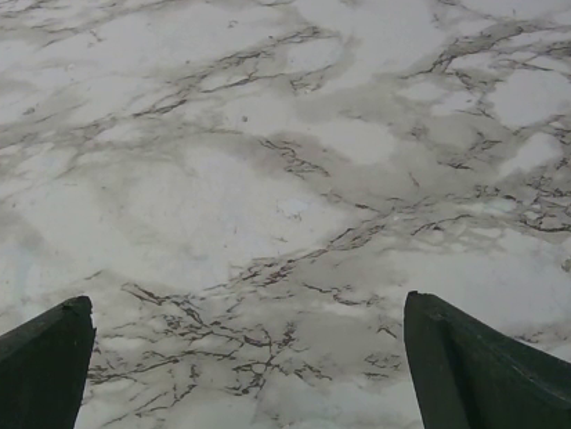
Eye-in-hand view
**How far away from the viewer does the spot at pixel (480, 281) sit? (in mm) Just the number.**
237

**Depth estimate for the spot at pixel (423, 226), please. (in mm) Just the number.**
254

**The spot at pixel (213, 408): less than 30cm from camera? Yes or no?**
Yes.

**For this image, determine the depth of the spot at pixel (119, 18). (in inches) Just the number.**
14.0

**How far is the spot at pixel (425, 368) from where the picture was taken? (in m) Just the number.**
0.132

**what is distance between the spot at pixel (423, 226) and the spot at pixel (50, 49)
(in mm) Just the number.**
253

